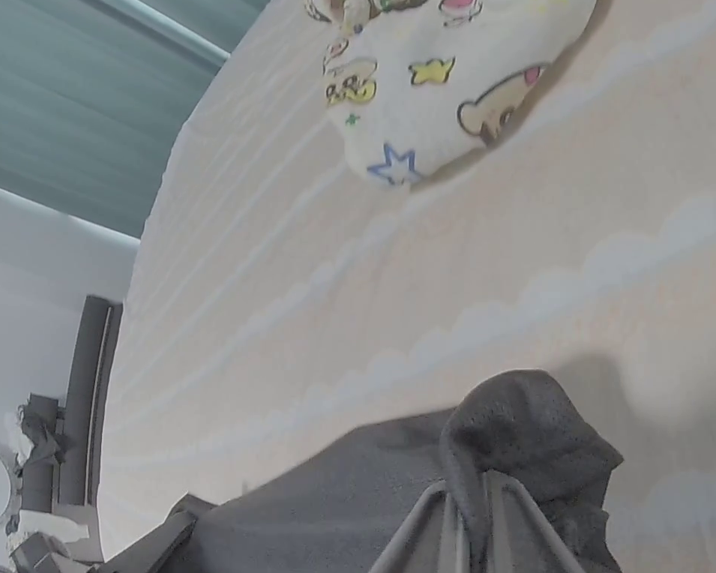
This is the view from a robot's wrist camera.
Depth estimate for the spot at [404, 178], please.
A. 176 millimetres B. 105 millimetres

A

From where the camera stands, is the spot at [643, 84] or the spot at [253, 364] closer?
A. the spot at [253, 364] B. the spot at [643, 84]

B

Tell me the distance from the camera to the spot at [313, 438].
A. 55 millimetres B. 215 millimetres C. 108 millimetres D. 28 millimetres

B

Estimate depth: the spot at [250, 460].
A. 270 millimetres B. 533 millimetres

A

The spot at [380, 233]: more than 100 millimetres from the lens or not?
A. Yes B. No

A

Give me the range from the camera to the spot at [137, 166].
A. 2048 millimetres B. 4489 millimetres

A

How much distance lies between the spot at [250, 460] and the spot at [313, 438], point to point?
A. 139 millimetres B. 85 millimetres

B

